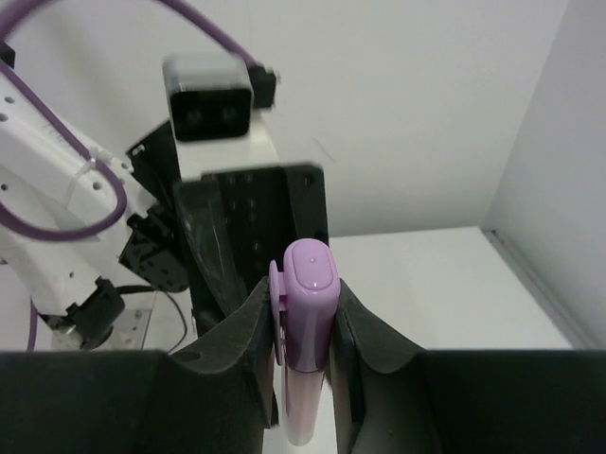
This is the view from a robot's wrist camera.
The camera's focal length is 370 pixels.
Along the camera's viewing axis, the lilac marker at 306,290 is 99 millimeters out.
